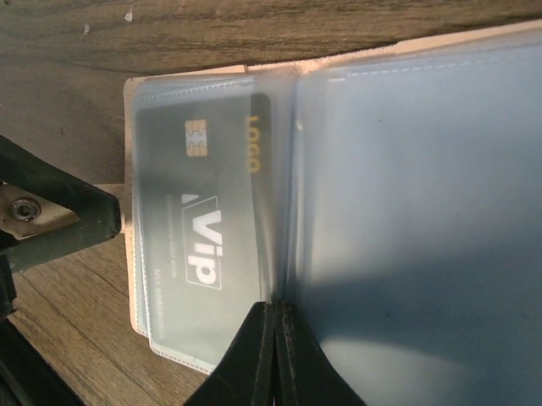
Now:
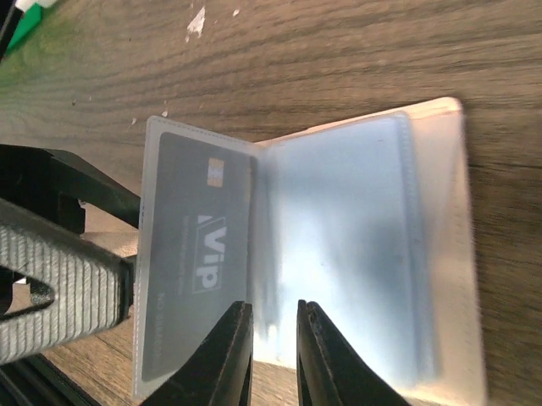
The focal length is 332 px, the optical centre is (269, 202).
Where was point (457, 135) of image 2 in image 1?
out of view
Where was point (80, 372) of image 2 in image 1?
[55, 356]
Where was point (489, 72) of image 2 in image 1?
out of view
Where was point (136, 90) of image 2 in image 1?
out of view
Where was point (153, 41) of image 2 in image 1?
out of view
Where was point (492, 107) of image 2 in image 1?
out of view
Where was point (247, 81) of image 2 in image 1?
out of view
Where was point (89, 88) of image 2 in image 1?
out of view
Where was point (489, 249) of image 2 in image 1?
out of view
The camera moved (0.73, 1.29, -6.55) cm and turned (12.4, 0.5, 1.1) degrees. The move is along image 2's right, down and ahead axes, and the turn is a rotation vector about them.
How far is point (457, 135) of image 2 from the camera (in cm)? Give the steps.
Match in image 1: out of view, so can't triangulate
Depth: about 11.0 cm
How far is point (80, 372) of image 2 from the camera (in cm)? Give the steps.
Match in image 1: (55, 356)
Lens distortion: small
Corrected for the turn = (55, 356) rotated by (-12.4, -0.5, -1.1) degrees = (24, 461)
Disparity in y = 461 - 372 = 89 px
Pixels from centre = 461 - 202 = 259 px
Depth = (focal length * move down - pixels from centre * move ahead) / disparity = (332 * 1.29 - 259 * (-6.55)) / 89 = (428.28 - (-1696.45)) / 89 = 2124.73 / 89 = 23.9 cm
